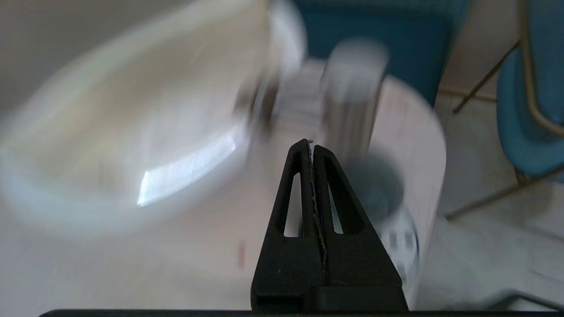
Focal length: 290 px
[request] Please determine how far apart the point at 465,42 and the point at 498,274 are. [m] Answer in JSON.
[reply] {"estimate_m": 0.863}
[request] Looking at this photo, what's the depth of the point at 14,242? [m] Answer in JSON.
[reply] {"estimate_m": 0.474}
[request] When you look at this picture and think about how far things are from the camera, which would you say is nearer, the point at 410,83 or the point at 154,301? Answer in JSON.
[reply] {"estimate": "point at 154,301"}
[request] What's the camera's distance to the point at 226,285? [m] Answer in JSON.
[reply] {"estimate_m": 0.356}
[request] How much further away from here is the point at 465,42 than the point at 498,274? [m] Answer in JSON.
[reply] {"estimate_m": 0.172}
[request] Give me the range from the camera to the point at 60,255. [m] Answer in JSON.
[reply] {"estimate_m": 0.442}
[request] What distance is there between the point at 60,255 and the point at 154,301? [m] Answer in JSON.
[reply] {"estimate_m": 0.198}
